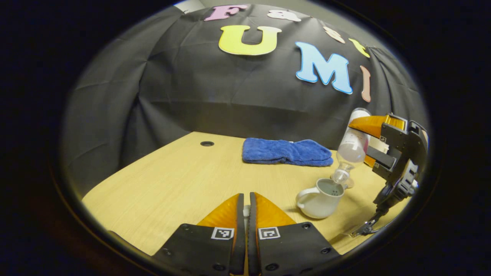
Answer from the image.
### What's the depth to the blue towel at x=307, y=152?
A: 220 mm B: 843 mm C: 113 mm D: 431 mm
D

